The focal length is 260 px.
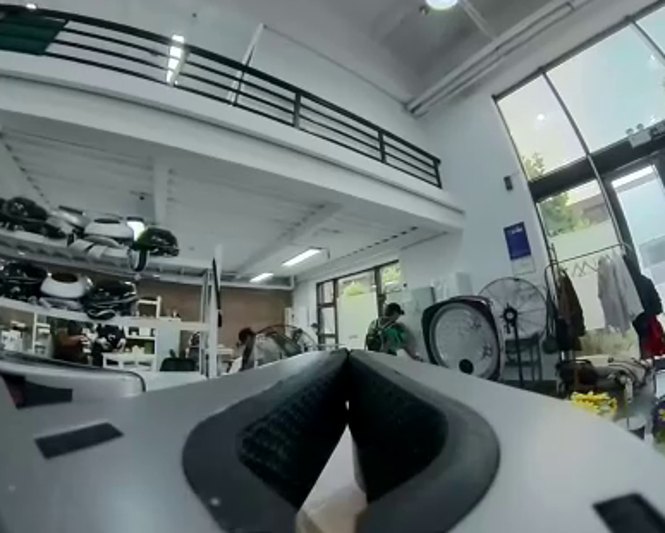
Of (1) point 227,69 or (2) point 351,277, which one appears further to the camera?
(2) point 351,277

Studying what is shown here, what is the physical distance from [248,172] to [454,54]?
14.517ft

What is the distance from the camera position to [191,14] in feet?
7.721

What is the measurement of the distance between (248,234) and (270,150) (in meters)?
2.388

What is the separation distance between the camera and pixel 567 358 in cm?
222.3

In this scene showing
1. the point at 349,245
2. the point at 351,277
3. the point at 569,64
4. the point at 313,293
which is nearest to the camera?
the point at 569,64

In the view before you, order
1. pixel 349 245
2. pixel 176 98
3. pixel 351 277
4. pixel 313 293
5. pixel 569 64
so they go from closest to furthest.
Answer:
pixel 176 98 → pixel 569 64 → pixel 349 245 → pixel 351 277 → pixel 313 293

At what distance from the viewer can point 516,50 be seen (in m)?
2.568

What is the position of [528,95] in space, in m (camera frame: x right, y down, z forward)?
(3.032, -2.567, 2.844)

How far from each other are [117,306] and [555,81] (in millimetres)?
5634

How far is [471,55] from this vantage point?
9.483ft

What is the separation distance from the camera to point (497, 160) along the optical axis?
3195mm

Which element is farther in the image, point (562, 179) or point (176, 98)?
point (562, 179)

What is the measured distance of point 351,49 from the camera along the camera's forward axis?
3.318 metres

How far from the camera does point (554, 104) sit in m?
2.534

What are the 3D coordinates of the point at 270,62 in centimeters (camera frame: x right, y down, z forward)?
(-83.5, -253.9, 266.6)

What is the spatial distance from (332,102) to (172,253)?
275.2 centimetres

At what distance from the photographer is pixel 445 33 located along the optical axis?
323.6 cm

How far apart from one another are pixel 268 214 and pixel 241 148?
161.2 cm

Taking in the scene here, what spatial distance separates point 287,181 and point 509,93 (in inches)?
155.80

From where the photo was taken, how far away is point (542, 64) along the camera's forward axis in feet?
8.335

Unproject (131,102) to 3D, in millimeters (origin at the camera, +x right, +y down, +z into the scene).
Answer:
(-1545, -1163, 1457)

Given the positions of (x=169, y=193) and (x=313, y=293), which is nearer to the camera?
(x=169, y=193)
